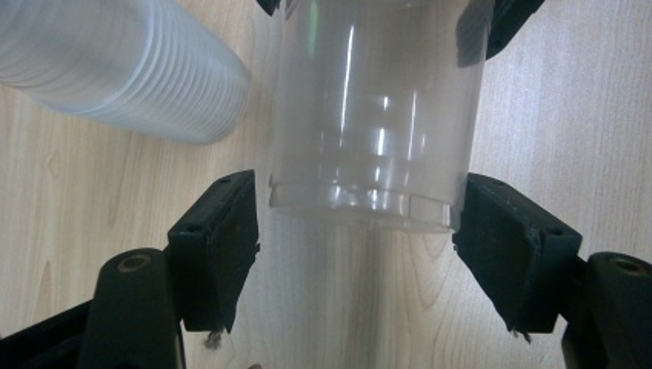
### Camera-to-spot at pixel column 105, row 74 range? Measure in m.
Seen from the camera, the spot at pixel column 105, row 74 lies at a depth of 0.127 m.

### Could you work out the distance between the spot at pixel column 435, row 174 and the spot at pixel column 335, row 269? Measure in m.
Between the spot at pixel column 435, row 174 and the spot at pixel column 335, row 269, the distance is 0.118 m.

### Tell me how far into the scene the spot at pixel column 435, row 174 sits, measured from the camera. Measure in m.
The distance from the camera to the spot at pixel column 435, row 174 is 0.092 m.

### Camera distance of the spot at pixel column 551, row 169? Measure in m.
From the lens, the spot at pixel column 551, row 169 is about 0.181 m away.

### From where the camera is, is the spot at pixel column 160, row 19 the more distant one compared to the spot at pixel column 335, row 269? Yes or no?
No

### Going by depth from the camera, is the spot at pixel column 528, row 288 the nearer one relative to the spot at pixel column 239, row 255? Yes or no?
Yes

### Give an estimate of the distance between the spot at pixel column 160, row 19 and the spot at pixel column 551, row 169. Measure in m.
The real-world distance between the spot at pixel column 160, row 19 and the spot at pixel column 551, row 169 is approximately 0.207 m.

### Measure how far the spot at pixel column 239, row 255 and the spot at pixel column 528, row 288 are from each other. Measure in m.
The distance of the spot at pixel column 239, row 255 from the spot at pixel column 528, row 288 is about 0.069 m.

